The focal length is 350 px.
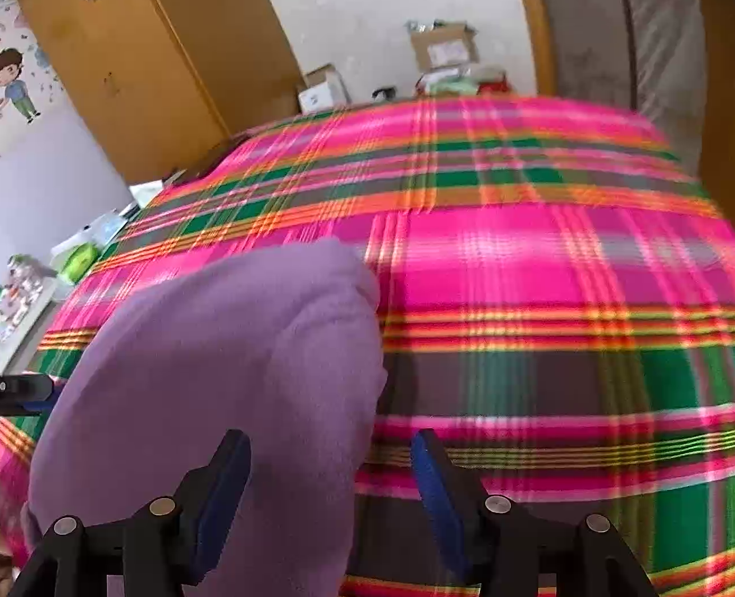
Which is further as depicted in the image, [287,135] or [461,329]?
[287,135]

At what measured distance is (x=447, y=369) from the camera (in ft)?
0.552

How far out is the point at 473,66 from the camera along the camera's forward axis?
2.929 feet

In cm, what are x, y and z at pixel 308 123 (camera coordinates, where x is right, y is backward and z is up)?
(-9.0, -53.0, 29.4)

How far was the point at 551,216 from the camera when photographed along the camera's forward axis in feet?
0.730

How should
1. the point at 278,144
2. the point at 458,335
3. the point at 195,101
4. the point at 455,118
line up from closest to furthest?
the point at 458,335
the point at 455,118
the point at 278,144
the point at 195,101

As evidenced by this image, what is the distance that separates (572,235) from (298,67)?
4.953 ft

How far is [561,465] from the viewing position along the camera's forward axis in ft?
0.392

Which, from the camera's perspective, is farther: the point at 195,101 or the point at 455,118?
the point at 195,101

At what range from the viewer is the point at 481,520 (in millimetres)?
68

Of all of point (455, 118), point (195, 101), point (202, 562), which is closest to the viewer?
point (202, 562)

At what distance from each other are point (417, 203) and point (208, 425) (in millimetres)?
218

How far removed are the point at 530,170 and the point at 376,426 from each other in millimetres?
247

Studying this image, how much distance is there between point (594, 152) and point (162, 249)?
49.1cm

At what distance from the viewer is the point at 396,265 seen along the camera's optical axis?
229 millimetres

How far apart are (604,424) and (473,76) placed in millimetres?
1096

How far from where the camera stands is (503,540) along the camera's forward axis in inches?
2.29

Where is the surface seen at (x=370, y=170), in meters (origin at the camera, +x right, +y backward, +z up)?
(0.005, -0.336, 0.128)

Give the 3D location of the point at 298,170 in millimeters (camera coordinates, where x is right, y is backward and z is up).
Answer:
(-77, -392, 153)

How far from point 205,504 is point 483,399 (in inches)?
4.91

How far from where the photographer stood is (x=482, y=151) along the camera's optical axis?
12.14 inches

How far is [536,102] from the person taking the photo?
1.255 feet

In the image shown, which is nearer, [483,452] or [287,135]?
[483,452]
